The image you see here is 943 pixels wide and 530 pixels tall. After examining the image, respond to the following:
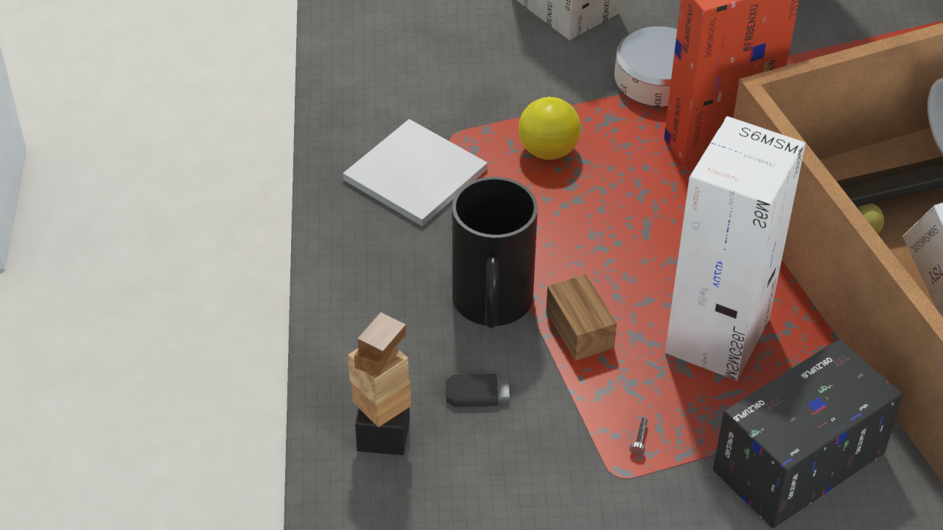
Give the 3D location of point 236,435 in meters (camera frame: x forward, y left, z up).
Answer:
(2.345, 0.320, -0.232)

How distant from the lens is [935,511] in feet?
4.333

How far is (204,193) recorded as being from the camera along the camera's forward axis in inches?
104.71

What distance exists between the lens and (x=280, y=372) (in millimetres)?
2419

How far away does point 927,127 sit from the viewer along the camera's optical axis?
5.272 ft

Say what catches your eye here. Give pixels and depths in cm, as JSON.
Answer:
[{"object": "box", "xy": [732, 245], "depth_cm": 130.1}, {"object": "can", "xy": [646, 65], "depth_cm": 161.7}]

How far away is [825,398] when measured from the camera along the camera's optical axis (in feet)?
4.252

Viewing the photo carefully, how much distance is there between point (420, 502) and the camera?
1323 mm

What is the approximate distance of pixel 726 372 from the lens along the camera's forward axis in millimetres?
1404

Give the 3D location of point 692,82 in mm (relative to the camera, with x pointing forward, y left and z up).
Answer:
(1508, -193, 160)

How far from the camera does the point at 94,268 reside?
2552 mm

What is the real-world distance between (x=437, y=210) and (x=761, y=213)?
0.360 m

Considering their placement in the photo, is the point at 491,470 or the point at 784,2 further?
the point at 784,2

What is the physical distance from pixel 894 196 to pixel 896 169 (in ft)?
0.222

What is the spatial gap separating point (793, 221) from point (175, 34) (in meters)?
1.691

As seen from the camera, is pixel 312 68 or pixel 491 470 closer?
pixel 491 470

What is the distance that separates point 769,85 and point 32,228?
145.9cm

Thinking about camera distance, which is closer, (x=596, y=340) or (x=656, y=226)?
(x=596, y=340)
